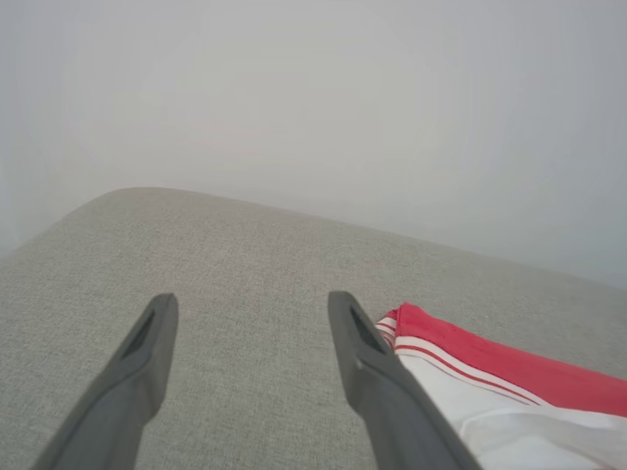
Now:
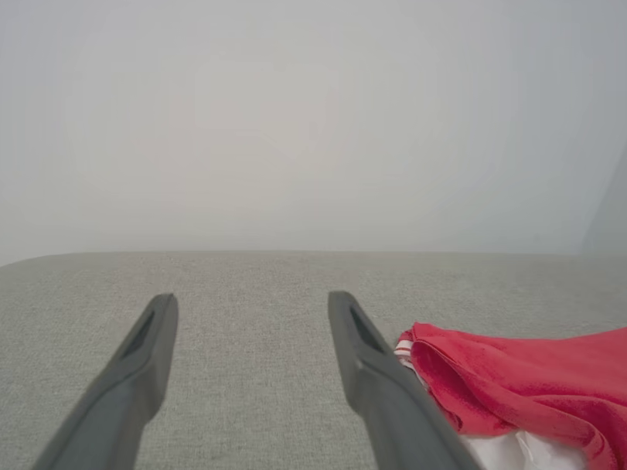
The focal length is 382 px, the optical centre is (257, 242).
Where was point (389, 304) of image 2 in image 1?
[502, 308]
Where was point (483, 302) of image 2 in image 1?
[604, 332]
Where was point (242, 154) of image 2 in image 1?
[362, 126]
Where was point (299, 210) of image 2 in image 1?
[405, 195]
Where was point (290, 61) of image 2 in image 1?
[439, 38]
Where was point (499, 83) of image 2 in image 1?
out of view
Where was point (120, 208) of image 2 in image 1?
[230, 157]
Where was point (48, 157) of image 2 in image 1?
[176, 95]
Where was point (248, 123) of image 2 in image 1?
[377, 95]
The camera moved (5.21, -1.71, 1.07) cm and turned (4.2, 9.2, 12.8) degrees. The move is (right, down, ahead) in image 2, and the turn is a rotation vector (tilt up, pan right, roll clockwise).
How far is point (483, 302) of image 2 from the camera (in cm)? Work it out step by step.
Match in image 1: (604, 332)
Lens distortion: too large to triangulate
Depth ~ 37.1 cm
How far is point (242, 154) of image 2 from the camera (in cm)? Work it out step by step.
Match in image 1: (362, 126)
Lens distortion: small
Corrected for the turn = (362, 126) rotated by (-4.2, -9.2, -12.8) degrees = (274, 146)
Shift in x = 274 - 242 = 32 px
Pixels from centre = 274 - 257 = 17 px
Depth = (focal length * move right - pixels from centre * move ahead) / shift = (382 * 5.21 - 17 * 1.07) / 32 = (1990.22 - 18.19) / 32 = 1972.03 / 32 = 61.6 cm
